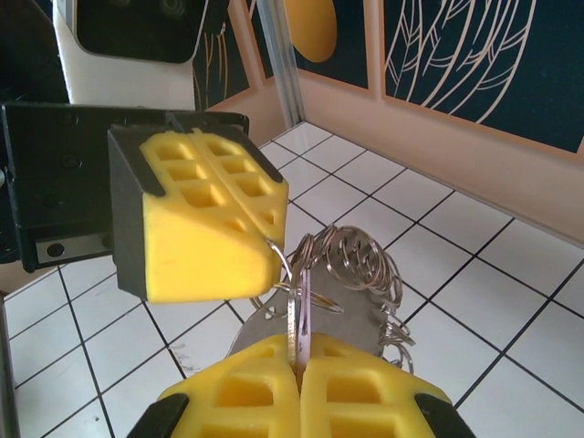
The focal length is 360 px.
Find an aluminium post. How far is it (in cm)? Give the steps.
Pixel: (278, 64)
Edges: (272, 64), (295, 60)
Size in pixels = sqrt((295 - 272)^2 + (64 - 60)^2) = 23 px
Real size ≈ 5.2 cm
Distance from the camera = focal length * real size / size in pixels = 360 * 5.2 / 23 = 81.4 cm
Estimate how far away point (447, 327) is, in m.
0.438
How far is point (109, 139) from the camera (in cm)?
11.5
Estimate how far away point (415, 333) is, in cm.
44.1
